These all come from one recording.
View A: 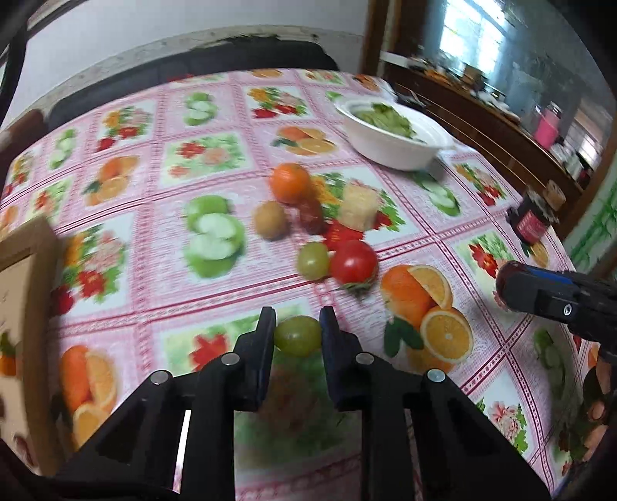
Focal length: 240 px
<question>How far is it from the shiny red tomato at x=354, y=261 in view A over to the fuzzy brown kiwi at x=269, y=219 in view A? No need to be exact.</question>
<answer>Roughly 7 centimetres.</answer>
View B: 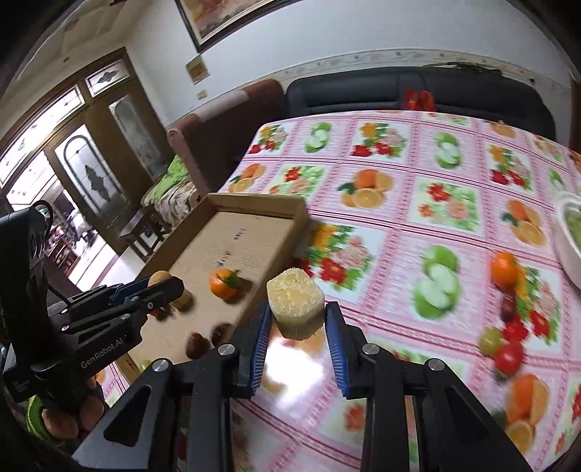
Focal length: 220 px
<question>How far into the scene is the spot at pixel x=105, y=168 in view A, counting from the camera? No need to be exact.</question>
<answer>Roughly 22 centimetres.</answer>
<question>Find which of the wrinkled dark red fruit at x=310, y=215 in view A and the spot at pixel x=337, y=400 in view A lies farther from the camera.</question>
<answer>The wrinkled dark red fruit at x=310, y=215 in view A.</answer>
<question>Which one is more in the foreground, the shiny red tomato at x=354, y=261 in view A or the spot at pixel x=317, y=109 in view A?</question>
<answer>The shiny red tomato at x=354, y=261 in view A.</answer>
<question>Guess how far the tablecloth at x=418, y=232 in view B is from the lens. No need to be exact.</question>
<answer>Roughly 23 centimetres.</answer>
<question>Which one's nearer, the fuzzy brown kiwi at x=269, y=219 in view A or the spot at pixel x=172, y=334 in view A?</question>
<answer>The spot at pixel x=172, y=334 in view A.</answer>
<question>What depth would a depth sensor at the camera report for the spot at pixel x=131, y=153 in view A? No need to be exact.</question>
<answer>Roughly 24 centimetres.</answer>
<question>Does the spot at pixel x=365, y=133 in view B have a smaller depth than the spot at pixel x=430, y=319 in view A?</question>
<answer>No.</answer>
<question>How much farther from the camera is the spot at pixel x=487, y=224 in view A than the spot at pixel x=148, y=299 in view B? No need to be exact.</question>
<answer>8 centimetres.</answer>
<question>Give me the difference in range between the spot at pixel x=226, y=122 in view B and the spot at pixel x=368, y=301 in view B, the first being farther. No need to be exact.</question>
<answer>Roughly 100 centimetres.</answer>
